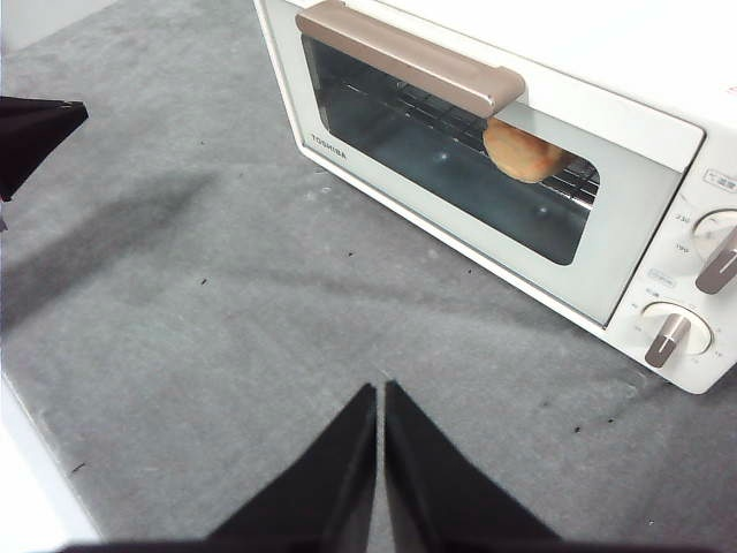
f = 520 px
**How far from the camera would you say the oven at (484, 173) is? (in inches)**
17.7 inches.

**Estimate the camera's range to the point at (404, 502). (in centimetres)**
9.1 centimetres.

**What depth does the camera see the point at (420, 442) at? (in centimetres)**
9.1 centimetres.

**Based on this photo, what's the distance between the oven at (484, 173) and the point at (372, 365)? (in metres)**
0.195 metres.

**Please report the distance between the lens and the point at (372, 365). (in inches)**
14.9 inches.

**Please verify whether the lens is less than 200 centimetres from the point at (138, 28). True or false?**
True.

